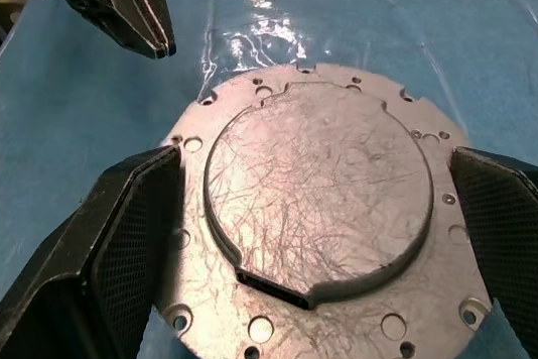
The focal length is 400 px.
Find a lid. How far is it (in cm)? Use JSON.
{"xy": [318, 212], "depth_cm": 8.5}
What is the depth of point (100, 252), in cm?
6.1
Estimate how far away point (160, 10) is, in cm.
12.2
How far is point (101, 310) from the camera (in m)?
0.06
